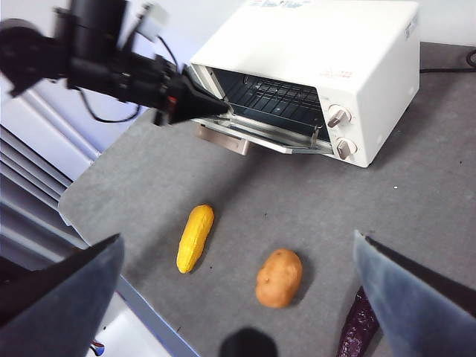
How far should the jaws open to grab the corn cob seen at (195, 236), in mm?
roughly 47 millimetres
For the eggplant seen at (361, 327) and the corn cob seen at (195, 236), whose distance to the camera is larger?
the corn cob
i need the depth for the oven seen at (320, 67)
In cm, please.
roughly 49.4 centimetres
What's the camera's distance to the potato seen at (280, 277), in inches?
roughly 19.4 inches
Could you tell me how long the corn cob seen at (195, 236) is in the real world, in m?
roughly 0.133 metres
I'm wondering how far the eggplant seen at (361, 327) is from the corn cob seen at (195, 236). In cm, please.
roughly 30.9 centimetres
